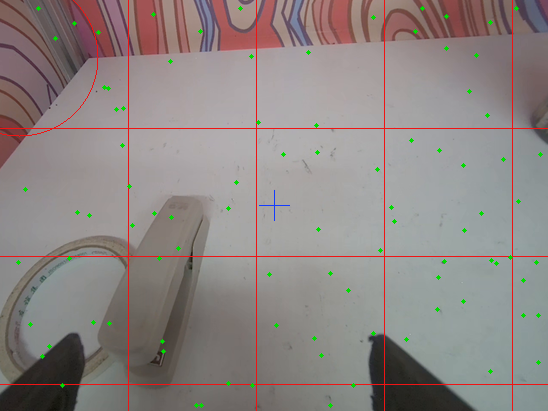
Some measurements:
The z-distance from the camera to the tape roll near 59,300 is 177 mm.
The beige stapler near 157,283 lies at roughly 153 mm from the camera.
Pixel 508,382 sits 174 mm from the camera.
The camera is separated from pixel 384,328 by 185 mm.
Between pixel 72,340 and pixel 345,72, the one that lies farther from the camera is pixel 345,72.
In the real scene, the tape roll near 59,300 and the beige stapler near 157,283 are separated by 88 mm, point to point.
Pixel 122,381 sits 158 mm from the camera.
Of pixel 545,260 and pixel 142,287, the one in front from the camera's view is pixel 142,287.
